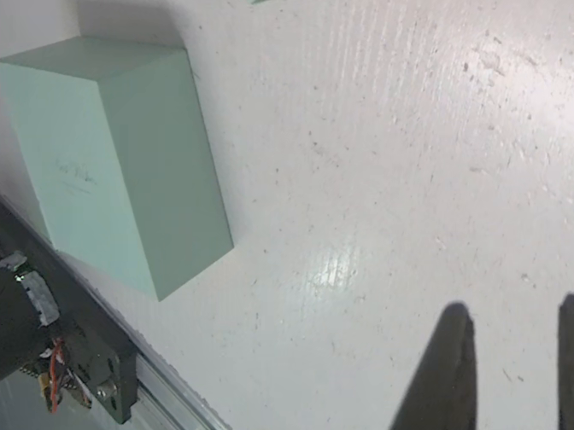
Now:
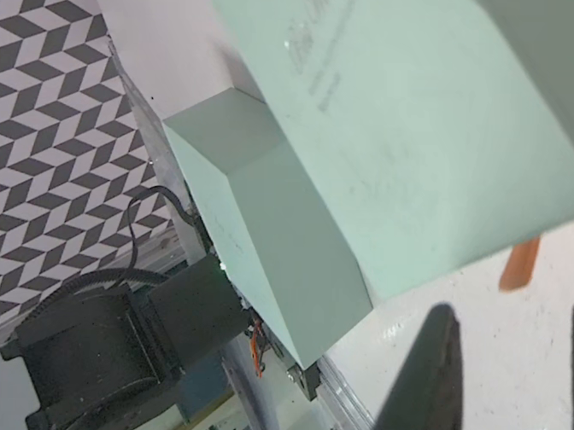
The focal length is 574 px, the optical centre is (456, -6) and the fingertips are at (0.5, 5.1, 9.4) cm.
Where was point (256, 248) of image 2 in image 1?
[121, 168]
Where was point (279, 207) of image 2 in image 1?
[145, 126]
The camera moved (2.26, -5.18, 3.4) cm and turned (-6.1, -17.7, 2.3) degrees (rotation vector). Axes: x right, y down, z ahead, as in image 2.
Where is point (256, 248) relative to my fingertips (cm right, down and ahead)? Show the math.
In image 1: (121, 168)
Lens distortion: small
Corrected for the turn = (121, 168) rotated by (6.1, 17.7, -2.3) degrees = (338, 95)
Parallax in y = 95 - 248 = -153 px
Pixels from centre = 95 - (-6) = 101 px
Depth = (focal length × move down - pixels from centre × move ahead) / parallax = (574 × (-5.18) - 101 × 3.4) / (-153) = (-2973.32 - 343.4) / (-153) = -3316.72 / (-153) = 21.7 cm
Right of the camera ≈ -7.6 cm
Down from the camera ≈ 8.9 cm
From the fingertips = (right, down, depth) - fingertips = (-7.6, 8.9, 21.7) - (0.5, 5.1, 9.4) = (-8.1, 3.8, 12.3) cm
Would the fingertips close on that exact spot? no
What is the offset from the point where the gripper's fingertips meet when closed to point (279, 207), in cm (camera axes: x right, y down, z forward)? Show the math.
In image 1: (145, 126)
Lens distortion: small
Corrected for the turn = (145, 126) rotated by (6.1, 17.7, -2.3) degrees = (354, 60)
Parallax in y = 60 - 207 = -147 px
Pixels from centre = 60 - (-6) = 66 px
Depth = (focal length × move down - pixels from centre × move ahead) / parallax = (574 × (-5.18) - 66 × 3.4) / (-147) = (-2973.32 - 224.4) / (-147) = -3197.72 / (-147) = 21.8 cm
Right of the camera ≈ -6.7 cm
Down from the camera ≈ 7.5 cm
From the fingertips = (right, down, depth) - fingertips = (-6.7, 7.5, 21.8) - (0.5, 5.1, 9.4) = (-7.2, 2.4, 12.4) cm
Would the fingertips close on that exact spot? no
